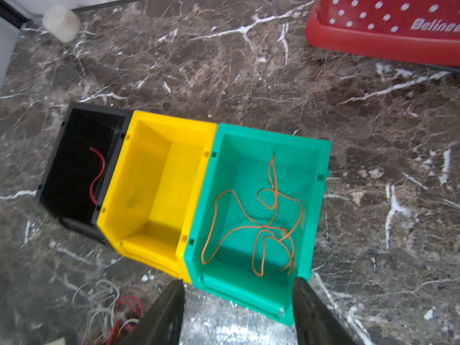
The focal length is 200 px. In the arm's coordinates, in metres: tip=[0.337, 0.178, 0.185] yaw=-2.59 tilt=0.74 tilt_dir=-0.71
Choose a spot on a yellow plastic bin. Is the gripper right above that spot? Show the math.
Yellow plastic bin: at (148, 210)
Going straight down, the gripper lands at: (273, 250)
Gap right in the picture ≈ -0.187 m
Gap up in the picture ≈ 0.049 m
Picture right, in the arm's axes = (cos(yaw), sin(yaw)) = (cos(-2.59), sin(-2.59)) = (-0.852, -0.524)
Picture up, in the arm's axes = (-sin(yaw), cos(yaw)) = (0.524, -0.852)
Move = gap right × picture right + gap up × picture up = -0.187 × (-0.852, -0.524) + 0.049 × (0.524, -0.852) = (0.185, 0.056) m
Goal = tip + move = (0.337, 0.178) + (0.185, 0.056) = (0.522, 0.234) m
Length of the move = √(0.185² + 0.056²) = 0.193 m
Lined up (within 0.02 m)? 0.193 ≥ 0.02, so no
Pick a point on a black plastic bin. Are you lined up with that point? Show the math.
Black plastic bin: at (94, 126)
Going straight down, the gripper lands at: (273, 250)
Gap right in the picture ≈ -0.281 m
Gap up in the picture ≈ 0.175 m
Picture right, in the arm's axes = (cos(yaw), sin(yaw)) = (cos(-2.59), sin(-2.59)) = (-0.852, -0.524)
Picture up, in the arm's axes = (-sin(yaw), cos(yaw)) = (0.524, -0.852)
Move = gap right × picture right + gap up × picture up = -0.281 × (-0.852, -0.524) + 0.175 × (0.524, -0.852) = (0.331, -0.002) m
Goal = tip + move = (0.337, 0.178) + (0.331, -0.002) = (0.668, 0.176) m
Length of the move = √(0.331² + (-0.002)²) = 0.331 m
Lined up (within 0.02 m)? 0.331 ≥ 0.02, so no
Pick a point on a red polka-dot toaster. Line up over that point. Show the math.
Red polka-dot toaster: at (456, 32)
Going straight down, the gripper lands at: (273, 250)
Gap right in the picture ≈ 0.200 m
Gap up in the picture ≈ 0.212 m
Picture right, in the arm's axes = (cos(yaw), sin(yaw)) = (cos(-2.59), sin(-2.59)) = (-0.852, -0.524)
Picture up, in the arm's axes = (-sin(yaw), cos(yaw)) = (0.524, -0.852)
Move = gap right × picture right + gap up × picture up = 0.200 × (-0.852, -0.524) + 0.212 × (0.524, -0.852) = (-0.059, -0.285) m
Goal = tip + move = (0.337, 0.178) + (-0.059, -0.285) = (0.278, -0.107) m
Length of the move = √((-0.059)² + (-0.285)²) = 0.291 m
Lined up already (within 0.02 m)? 0.291 ≥ 0.02, so no
